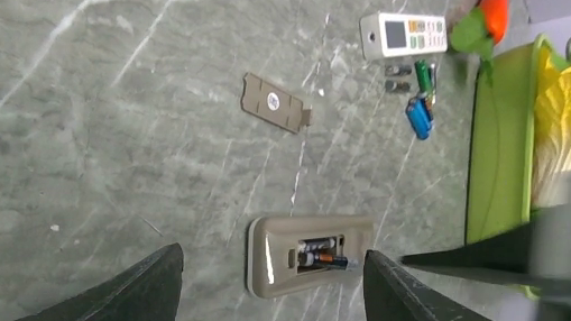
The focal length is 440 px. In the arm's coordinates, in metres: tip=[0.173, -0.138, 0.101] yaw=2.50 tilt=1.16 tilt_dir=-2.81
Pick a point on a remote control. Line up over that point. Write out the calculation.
Remote control: at (389, 35)
Where the gripper would land: (121, 239)
Error right in the picture ≈ 0.224 m
Error up in the picture ≈ 0.158 m
Picture right, in the arm's axes = (cos(yaw), sin(yaw)) = (cos(2.50), sin(2.50)) = (-0.801, 0.598)
Picture up, in the arm's axes = (-sin(yaw), cos(yaw)) = (-0.598, -0.801)
Move = error right · picture right + error up · picture up = 0.224 · (-0.801, 0.598) + 0.158 · (-0.598, -0.801) = (-0.274, 0.007) m
Target = tip + move = (0.173, -0.138) + (-0.274, 0.007) = (-0.101, -0.131) m
Distance to move = √((-0.274)² + 0.007²) = 0.274 m
Lined up before the move (within 0.02 m)? 0.274 ≥ 0.02, so no
